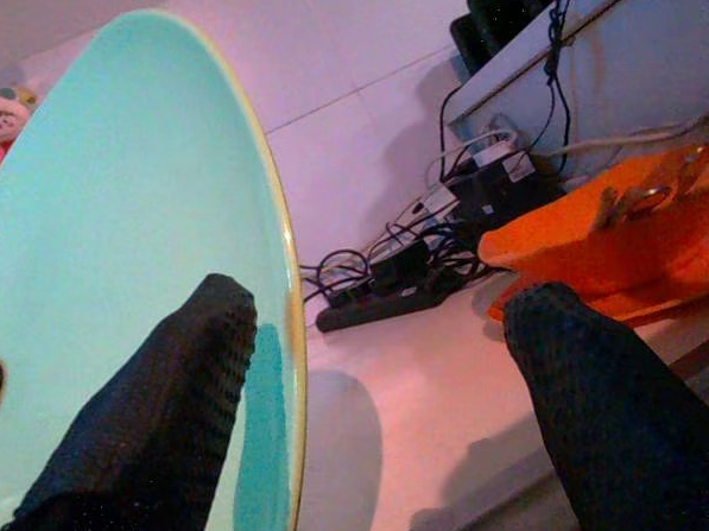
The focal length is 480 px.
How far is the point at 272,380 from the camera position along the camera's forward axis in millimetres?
105

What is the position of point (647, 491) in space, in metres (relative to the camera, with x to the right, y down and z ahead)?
(0.038, 0.030, 0.063)

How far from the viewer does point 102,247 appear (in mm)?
178

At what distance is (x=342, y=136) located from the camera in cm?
86.2

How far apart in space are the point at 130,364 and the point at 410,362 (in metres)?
0.375

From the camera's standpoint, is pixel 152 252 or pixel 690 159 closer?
pixel 152 252

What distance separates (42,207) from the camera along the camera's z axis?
203 millimetres

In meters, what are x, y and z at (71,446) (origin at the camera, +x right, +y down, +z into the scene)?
(-0.036, 0.023, 0.060)

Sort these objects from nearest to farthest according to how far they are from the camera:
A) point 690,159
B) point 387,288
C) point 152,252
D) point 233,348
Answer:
point 233,348 → point 152,252 → point 690,159 → point 387,288

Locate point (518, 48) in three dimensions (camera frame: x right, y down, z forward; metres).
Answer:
(0.209, -0.278, 0.597)

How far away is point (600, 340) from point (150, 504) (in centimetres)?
6.9

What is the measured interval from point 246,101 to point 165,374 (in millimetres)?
66

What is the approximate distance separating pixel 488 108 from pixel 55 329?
29.20 inches

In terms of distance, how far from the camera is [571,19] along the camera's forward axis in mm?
484

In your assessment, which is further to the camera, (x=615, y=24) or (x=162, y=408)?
(x=615, y=24)

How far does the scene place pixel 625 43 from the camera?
0.469 meters

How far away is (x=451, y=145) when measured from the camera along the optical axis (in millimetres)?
887

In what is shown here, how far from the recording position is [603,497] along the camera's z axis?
0.230ft

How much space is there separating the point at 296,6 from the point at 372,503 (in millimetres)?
856

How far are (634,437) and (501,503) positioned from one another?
16.3 cm

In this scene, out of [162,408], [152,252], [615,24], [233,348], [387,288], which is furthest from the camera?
[387,288]

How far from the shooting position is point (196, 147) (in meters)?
0.146
